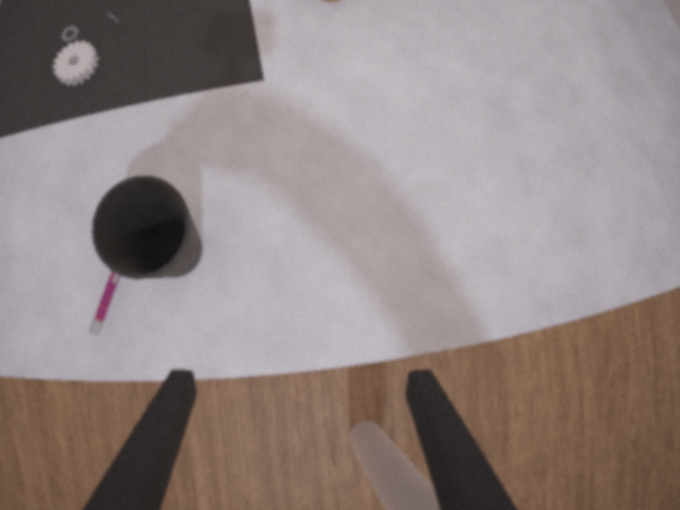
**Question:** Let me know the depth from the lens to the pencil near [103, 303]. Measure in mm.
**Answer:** 352

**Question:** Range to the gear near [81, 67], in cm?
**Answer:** 37.7

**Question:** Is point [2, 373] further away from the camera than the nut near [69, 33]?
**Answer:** No

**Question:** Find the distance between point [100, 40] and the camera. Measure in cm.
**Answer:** 39.7

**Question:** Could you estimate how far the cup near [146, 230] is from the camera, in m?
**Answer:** 0.354

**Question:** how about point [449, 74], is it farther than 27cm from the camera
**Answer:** Yes

